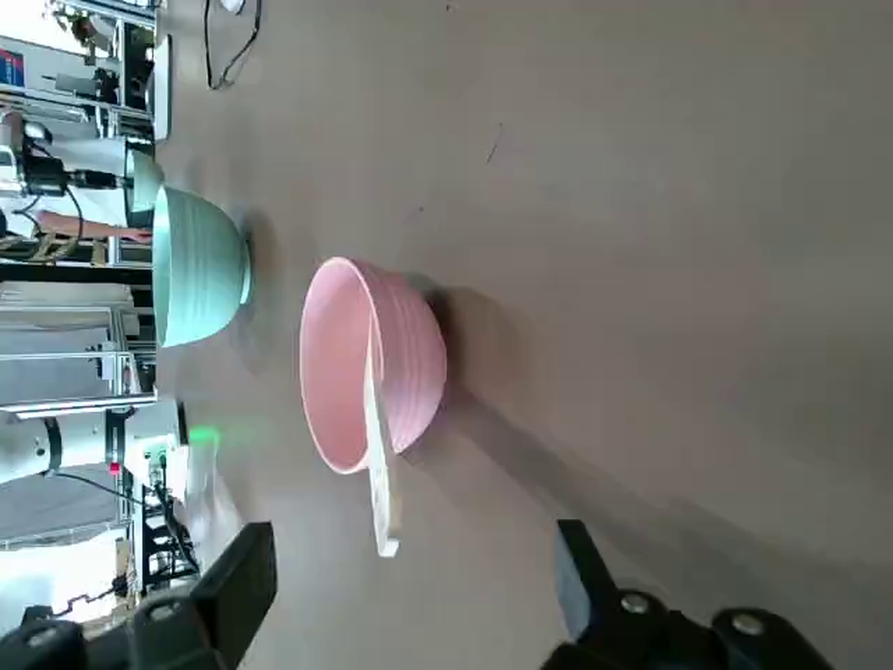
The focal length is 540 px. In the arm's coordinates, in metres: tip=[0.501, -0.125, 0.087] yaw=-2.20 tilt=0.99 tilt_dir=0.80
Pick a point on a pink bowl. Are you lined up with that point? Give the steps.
Pink bowl: pixel (352, 292)
Going straight down, the gripper lands at: (629, 478)
Gap right in the picture ≈ -0.175 m
Gap up in the picture ≈ 0.084 m
Picture right, in the arm's axes = (cos(yaw), sin(yaw)) = (cos(-2.20), sin(-2.20)) = (-0.589, -0.808)
Picture up, in the arm's axes = (-sin(yaw), cos(yaw)) = (0.808, -0.589)
Move = gap right · picture right + gap up · picture up = -0.175 · (-0.589, -0.808) + 0.084 · (0.808, -0.589) = (0.171, 0.092) m
New position = tip + move = (0.501, -0.125) + (0.171, 0.092) = (0.672, -0.033) m
Distance to move = √(0.171² + 0.092²) = 0.194 m
Lined up (within 0.02 m)? 0.194 ≥ 0.02, so no
